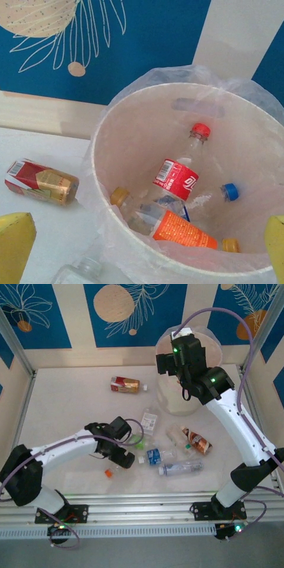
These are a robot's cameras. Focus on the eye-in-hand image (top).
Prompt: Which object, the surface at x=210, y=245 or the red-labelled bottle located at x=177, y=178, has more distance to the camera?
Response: The red-labelled bottle located at x=177, y=178

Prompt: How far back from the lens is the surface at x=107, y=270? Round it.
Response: About 44 cm

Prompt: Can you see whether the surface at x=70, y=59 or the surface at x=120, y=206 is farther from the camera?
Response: The surface at x=70, y=59

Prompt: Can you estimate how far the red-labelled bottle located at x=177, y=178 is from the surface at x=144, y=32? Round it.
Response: About 26 cm

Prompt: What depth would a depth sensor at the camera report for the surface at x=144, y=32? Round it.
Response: About 41 cm

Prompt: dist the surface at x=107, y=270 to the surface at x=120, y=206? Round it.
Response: About 22 cm

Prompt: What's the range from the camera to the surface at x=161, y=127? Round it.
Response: About 40 cm

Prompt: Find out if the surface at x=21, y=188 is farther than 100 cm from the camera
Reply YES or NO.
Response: NO

